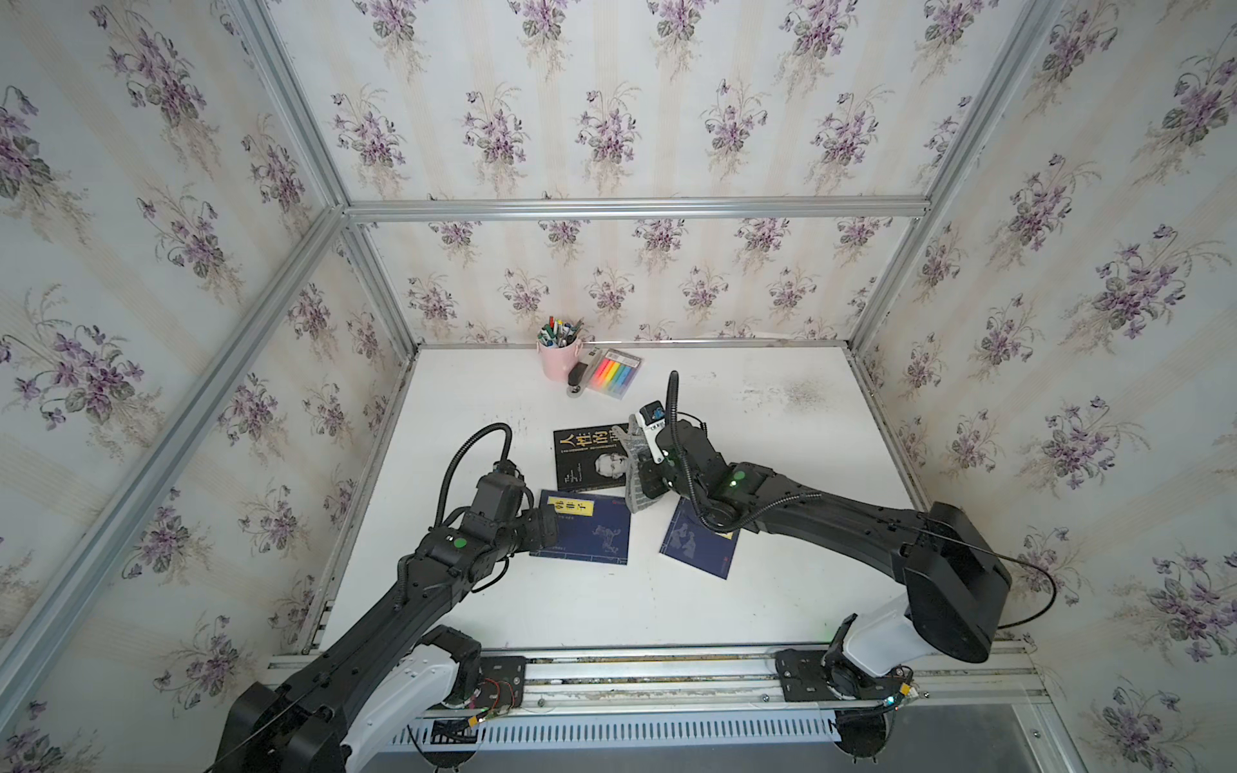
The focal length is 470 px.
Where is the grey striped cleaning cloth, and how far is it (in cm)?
(631, 438), 83.6 cm
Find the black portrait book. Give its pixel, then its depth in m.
(585, 457), 1.008 m
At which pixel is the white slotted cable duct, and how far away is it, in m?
(817, 724), 0.717 m
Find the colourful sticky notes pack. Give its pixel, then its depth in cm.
(613, 376), 115.8 cm
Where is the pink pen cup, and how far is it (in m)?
(555, 361), 1.126 m
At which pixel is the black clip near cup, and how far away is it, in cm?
(576, 374), 111.8 cm
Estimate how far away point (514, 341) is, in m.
1.263
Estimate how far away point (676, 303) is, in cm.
120.2
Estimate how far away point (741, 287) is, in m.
1.179
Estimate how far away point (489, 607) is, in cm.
116.9
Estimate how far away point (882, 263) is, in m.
1.093
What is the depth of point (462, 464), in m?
0.628
